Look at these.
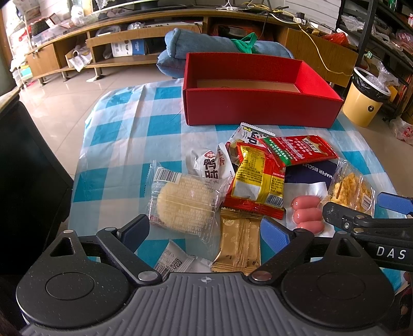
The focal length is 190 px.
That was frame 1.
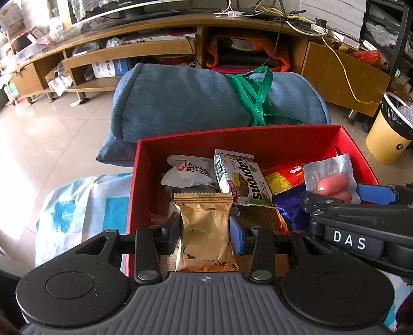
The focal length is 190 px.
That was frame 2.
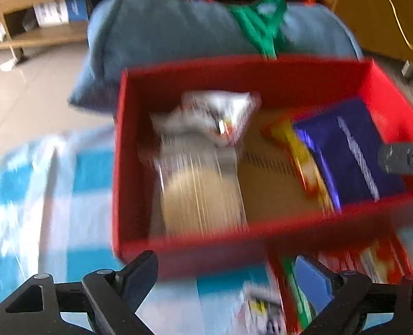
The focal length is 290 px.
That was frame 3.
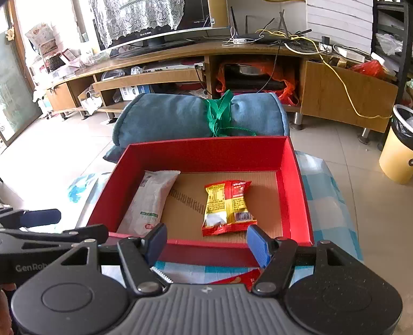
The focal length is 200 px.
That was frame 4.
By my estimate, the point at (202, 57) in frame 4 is 31.4 in from the camera.
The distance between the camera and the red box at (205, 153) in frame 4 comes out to 13.5 in.
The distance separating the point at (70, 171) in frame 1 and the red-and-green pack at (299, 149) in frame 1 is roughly 28.0 in.
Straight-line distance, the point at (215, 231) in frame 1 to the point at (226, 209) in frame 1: 1.2 in.
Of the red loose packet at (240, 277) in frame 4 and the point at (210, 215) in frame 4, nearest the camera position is the red loose packet at (240, 277) in frame 4.
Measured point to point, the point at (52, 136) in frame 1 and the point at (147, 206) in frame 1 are 34.3 in apart.
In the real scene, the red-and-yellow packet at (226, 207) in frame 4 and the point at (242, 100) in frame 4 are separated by 10.5 in, point to point.
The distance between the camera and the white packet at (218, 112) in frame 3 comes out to 10.8 in.
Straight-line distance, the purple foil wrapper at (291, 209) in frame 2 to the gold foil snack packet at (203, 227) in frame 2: 3.4 in.
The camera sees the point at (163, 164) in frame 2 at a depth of 9.6 in.
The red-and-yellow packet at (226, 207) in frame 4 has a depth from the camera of 10.8 in.
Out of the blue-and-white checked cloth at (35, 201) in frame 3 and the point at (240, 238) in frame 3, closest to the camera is the point at (240, 238) in frame 3.
